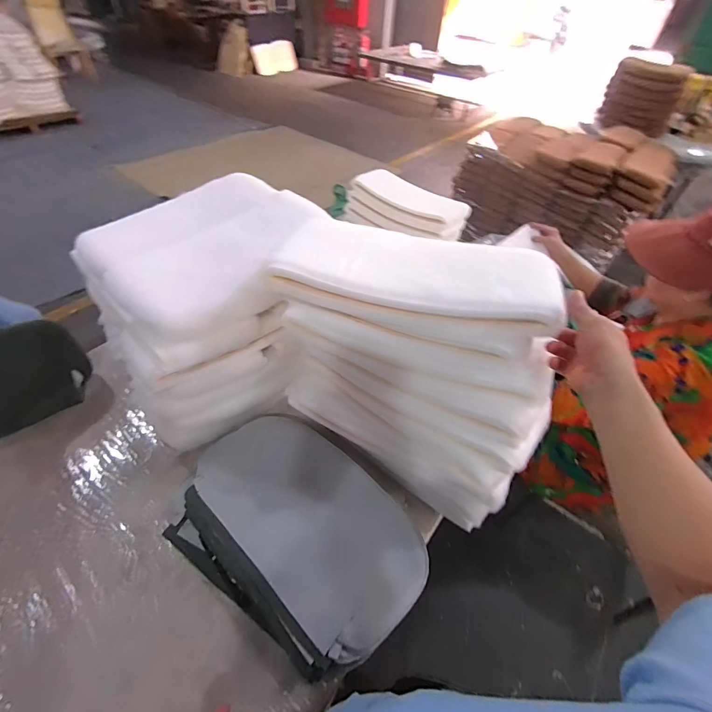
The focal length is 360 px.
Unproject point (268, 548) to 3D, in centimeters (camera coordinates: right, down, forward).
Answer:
(-15.6, 34.6, 64.5)

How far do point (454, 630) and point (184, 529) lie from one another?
3.353 ft

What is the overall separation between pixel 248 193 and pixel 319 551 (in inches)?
30.88

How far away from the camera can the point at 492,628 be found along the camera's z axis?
4.032 feet

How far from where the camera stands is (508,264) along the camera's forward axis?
56.5 centimetres

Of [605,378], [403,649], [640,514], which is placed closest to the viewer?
[640,514]

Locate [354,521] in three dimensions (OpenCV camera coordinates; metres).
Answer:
(-0.002, 0.313, 0.680)

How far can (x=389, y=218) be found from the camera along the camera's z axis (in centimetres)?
139.5

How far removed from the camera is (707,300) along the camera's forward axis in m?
0.76

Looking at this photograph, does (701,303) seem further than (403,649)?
No

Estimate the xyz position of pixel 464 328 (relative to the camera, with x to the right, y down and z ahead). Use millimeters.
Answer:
(158, -40, 522)

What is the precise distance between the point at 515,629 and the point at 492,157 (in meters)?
2.37

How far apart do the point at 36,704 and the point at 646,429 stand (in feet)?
3.05

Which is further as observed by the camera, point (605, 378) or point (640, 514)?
point (605, 378)

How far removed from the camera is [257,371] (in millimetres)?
827

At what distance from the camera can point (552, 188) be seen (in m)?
2.10

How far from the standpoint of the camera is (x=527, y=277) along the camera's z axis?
547 millimetres

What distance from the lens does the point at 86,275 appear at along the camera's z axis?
2.558 ft

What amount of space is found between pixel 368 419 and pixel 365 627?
0.34m

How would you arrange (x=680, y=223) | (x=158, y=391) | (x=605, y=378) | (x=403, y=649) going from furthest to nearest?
(x=403, y=649), (x=680, y=223), (x=158, y=391), (x=605, y=378)

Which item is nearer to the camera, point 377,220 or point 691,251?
point 691,251

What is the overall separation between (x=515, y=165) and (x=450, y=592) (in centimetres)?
223.2

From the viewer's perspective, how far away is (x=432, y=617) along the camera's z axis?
1.23 meters
